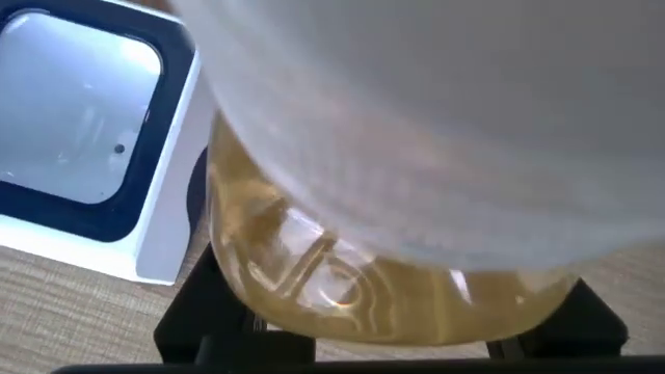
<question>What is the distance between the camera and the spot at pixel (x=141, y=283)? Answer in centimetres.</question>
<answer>~17.5 centimetres</answer>
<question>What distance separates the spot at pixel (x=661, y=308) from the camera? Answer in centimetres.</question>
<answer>~19.8 centimetres</answer>
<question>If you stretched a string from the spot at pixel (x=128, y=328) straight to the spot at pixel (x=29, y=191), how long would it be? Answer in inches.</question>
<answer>~3.3 inches</answer>
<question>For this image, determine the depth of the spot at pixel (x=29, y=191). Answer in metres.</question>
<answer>~0.125 metres</answer>
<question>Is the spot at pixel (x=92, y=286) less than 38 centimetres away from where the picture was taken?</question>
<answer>yes</answer>
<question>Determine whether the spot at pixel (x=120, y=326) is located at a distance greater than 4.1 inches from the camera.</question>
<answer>yes</answer>
